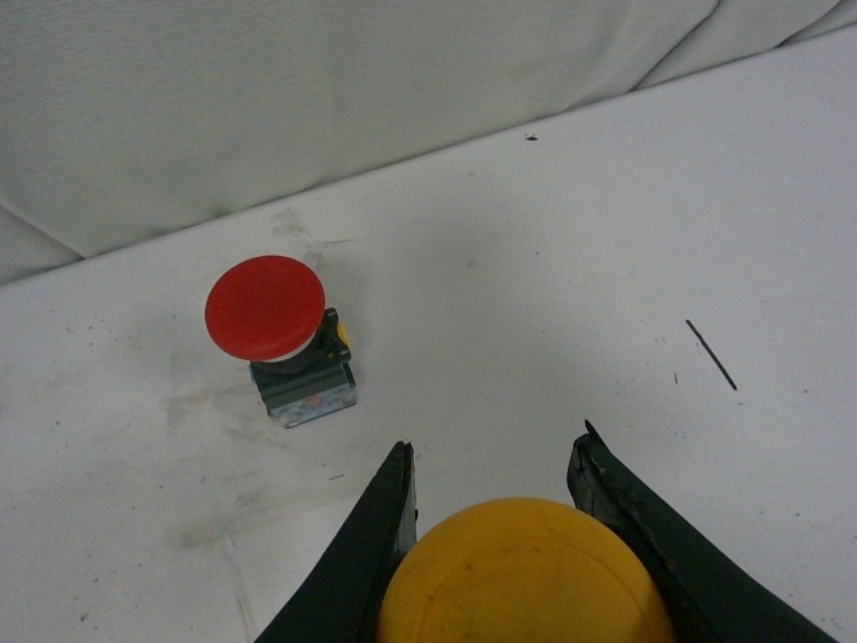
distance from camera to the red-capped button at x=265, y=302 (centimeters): 17.0
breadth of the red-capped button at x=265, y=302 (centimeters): 3.8
